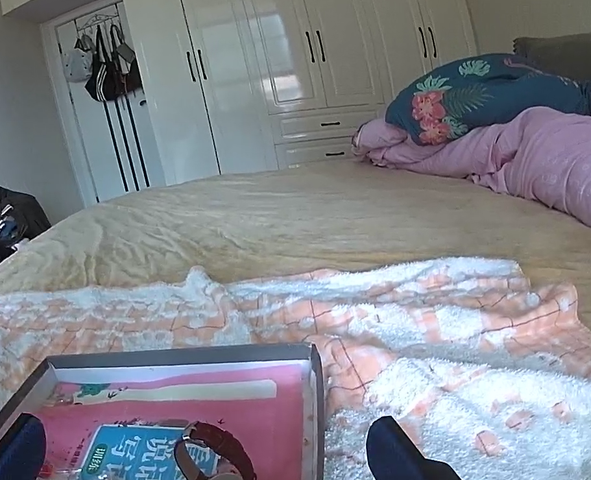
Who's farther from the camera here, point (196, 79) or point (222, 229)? point (196, 79)
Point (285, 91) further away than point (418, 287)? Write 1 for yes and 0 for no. 1
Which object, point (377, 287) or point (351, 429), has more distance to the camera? point (377, 287)
